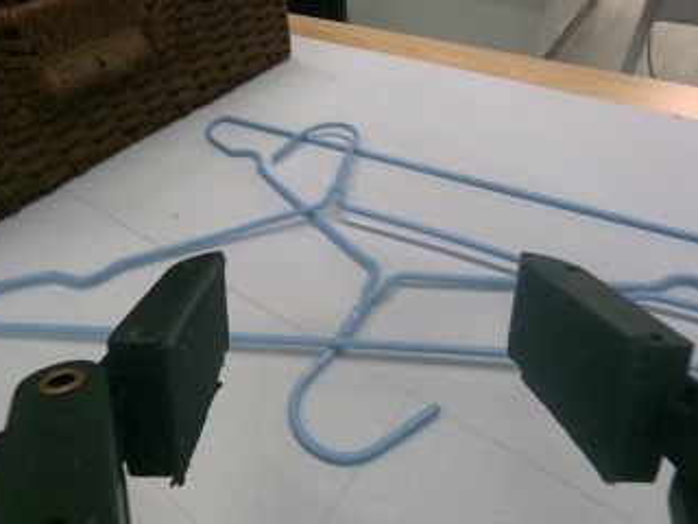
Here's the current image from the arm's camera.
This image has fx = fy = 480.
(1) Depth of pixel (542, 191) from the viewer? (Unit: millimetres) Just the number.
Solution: 301
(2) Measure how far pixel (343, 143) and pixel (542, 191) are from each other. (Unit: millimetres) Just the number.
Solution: 142
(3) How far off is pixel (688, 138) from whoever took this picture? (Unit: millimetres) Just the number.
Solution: 330
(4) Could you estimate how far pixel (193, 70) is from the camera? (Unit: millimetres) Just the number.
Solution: 380
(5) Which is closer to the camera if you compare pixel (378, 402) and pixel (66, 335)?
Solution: pixel (378, 402)
